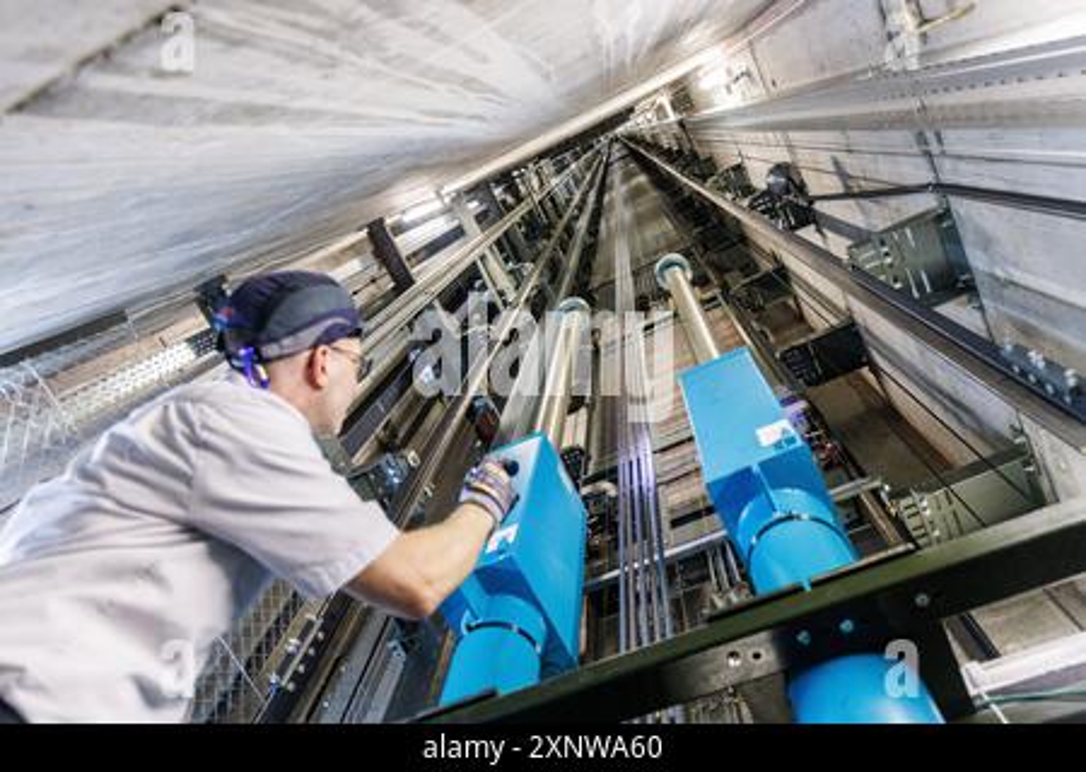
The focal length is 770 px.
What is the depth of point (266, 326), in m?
1.23
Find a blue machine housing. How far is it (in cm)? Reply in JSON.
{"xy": [783, 527], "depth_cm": 133.0}
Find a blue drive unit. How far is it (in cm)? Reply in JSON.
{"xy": [522, 585], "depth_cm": 140.9}
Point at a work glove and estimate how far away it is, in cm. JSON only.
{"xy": [491, 488], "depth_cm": 139.3}
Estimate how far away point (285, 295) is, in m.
1.24
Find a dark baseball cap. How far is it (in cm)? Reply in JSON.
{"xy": [285, 314], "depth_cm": 123.3}
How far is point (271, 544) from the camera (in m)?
1.05
